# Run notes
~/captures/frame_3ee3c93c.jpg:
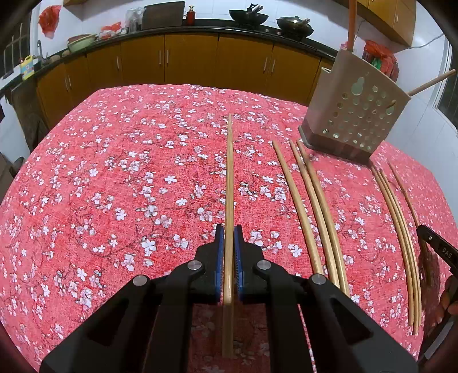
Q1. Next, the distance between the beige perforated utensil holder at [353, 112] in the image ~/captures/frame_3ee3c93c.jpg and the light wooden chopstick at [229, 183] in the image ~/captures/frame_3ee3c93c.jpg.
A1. 18.3 cm

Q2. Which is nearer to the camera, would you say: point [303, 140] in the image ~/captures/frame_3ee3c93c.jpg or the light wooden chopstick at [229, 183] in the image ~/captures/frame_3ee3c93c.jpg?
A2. The light wooden chopstick at [229, 183] in the image ~/captures/frame_3ee3c93c.jpg

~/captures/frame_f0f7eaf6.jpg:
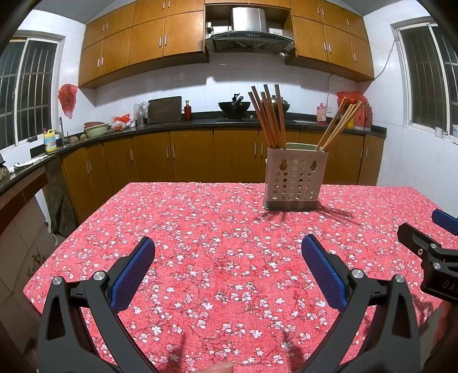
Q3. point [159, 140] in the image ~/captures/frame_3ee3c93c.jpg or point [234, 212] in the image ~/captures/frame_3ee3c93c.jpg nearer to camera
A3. Point [234, 212] in the image ~/captures/frame_3ee3c93c.jpg

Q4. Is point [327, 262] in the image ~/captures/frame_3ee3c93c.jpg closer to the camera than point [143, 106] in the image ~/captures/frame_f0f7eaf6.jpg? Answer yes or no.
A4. Yes

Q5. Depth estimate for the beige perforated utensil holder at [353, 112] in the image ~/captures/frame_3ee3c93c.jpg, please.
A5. 16.9 cm

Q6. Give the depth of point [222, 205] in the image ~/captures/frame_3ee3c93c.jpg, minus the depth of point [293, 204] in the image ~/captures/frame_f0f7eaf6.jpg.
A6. -24.5 cm

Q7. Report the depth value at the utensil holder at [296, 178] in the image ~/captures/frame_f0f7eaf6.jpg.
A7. 36.4 cm

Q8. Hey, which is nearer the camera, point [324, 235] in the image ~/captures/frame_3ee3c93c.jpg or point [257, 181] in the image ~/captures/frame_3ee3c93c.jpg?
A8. Point [324, 235] in the image ~/captures/frame_3ee3c93c.jpg

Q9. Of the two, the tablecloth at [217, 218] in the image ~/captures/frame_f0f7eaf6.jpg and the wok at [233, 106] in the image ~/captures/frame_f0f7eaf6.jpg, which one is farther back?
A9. The wok

